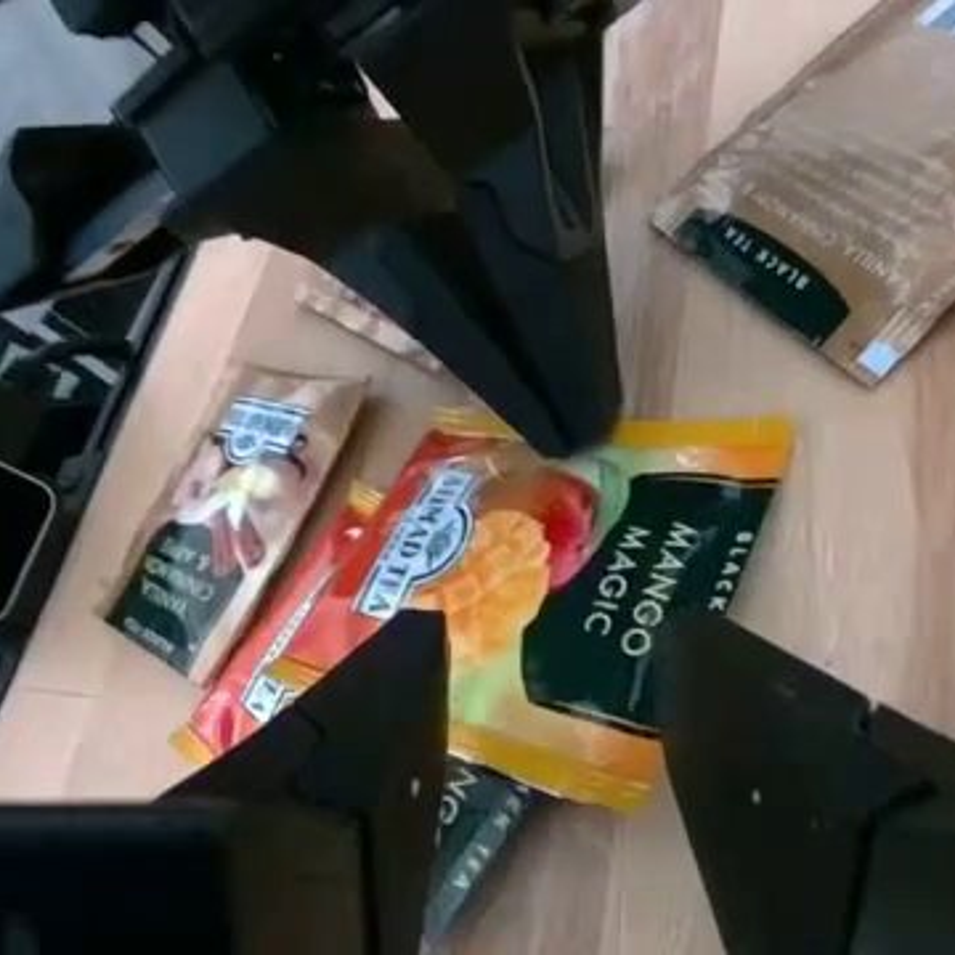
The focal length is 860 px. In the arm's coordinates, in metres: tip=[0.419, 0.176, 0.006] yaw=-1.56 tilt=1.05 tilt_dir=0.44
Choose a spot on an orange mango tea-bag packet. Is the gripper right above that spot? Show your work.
Orange mango tea-bag packet: at (603, 603)
Going straight down, the gripper lands at: (573, 638)
Gap right in the image: about 0.005 m
Gap up in the image: about 0.004 m
Image right, in the arm's axes = (cos(yaw), sin(yaw)) = (cos(-1.56), sin(-1.56)) = (0.011, -1.000)
Image up, in the arm's axes = (-sin(yaw), cos(yaw)) = (1.000, 0.011)
Move = gap right * image right + gap up * image up = 0.005 * (0.011, -1.000) + 0.004 * (1.000, 0.011) = (0.004, -0.005) m
New position = tip + move = (0.419, 0.176) + (0.004, -0.005) = (0.423, 0.171) m
Distance to move = sqrt(0.004^2 + (-0.005)^2) = 0.006 m
Lined up (within 0.02 m)? 0.006 < 0.02, so yes
